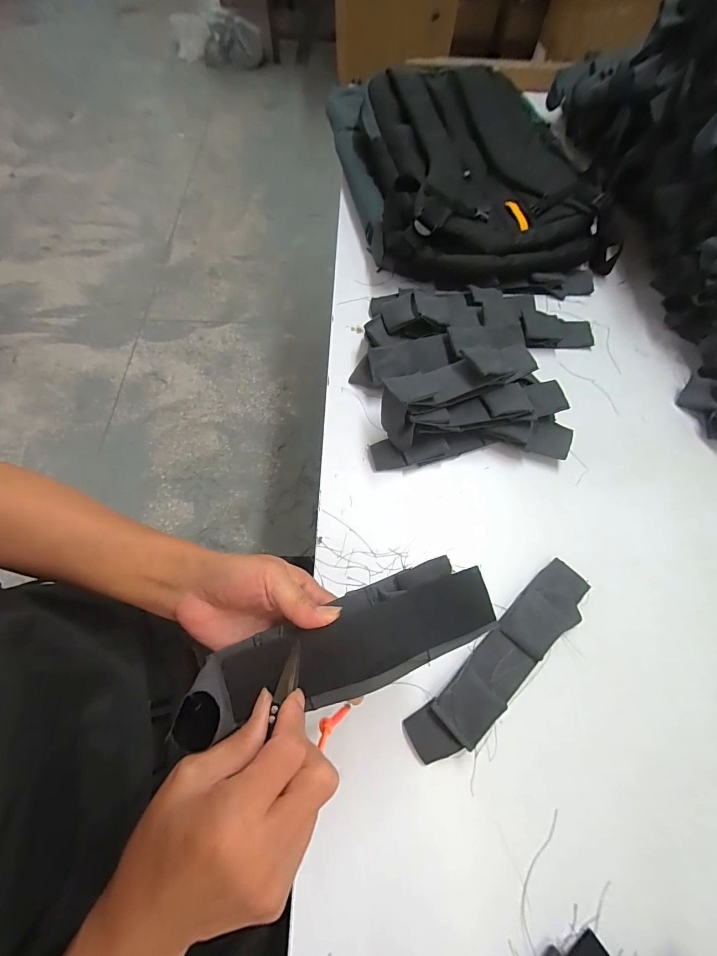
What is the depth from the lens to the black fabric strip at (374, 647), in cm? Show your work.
Edge pixels: (228, 694), (491, 603)
True size parallel to the image plane ≈ 17.6 cm
Size in pixels = √((491 − 228)² + (694 − 603)²) = 278 px
Focal length ≈ 380 px
Distance = focal length × true size / size in pixels = 380 × 17.6 / 278 = 24.1 cm
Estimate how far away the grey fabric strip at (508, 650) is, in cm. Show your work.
Edge pixels: (582, 577), (418, 757)
True size parallel to the image plane ≈ 22.8 cm
Size in pixels = √((582 − 418)² + (757 − 577)²) = 244 px
Distance = focal length × true size / size in pixels = 380 × 22.8 / 244 = 35.5 cm
